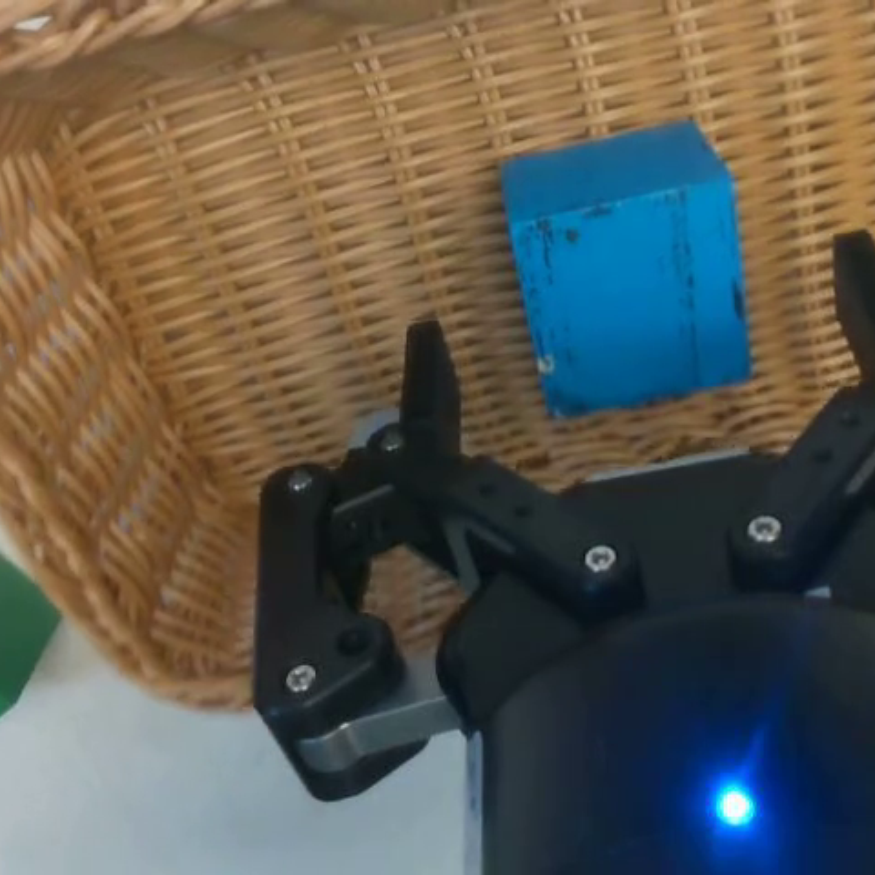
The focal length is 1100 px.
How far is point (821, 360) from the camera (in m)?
0.320
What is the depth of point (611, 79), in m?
0.281
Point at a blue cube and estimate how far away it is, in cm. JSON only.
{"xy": [629, 270], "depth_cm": 24.9}
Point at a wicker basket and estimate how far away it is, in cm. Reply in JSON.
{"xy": [174, 292], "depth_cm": 30.5}
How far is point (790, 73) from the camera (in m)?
0.280
